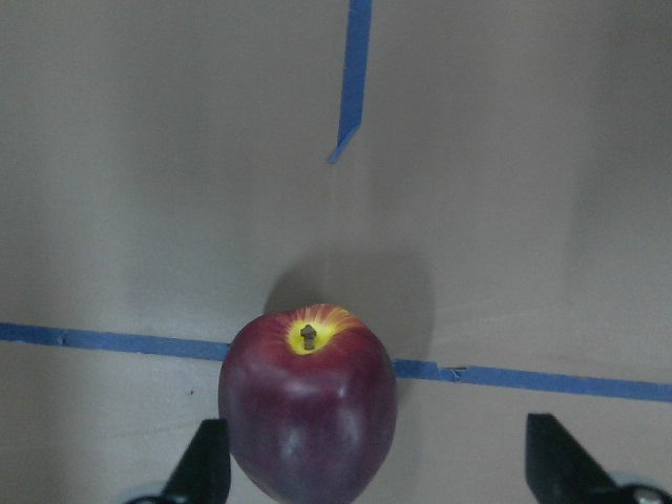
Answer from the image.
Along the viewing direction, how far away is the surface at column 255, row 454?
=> 7.4 inches from the camera.
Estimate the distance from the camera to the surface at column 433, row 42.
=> Close to 8.3 inches.
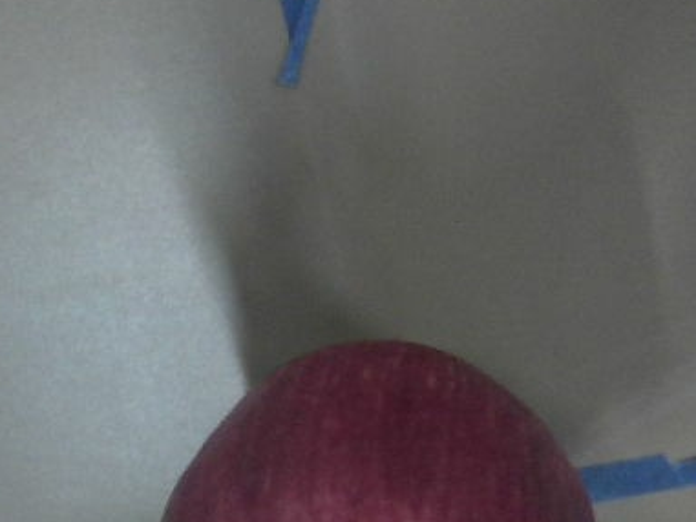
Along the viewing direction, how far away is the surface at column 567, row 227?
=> 6.5 inches from the camera.
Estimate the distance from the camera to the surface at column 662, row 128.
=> Close to 6.2 inches.
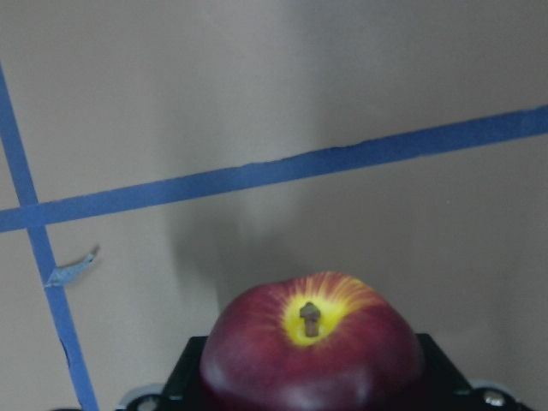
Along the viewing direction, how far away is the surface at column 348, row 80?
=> 5.8 inches from the camera.
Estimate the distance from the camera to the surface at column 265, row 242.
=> Close to 6.4 inches.
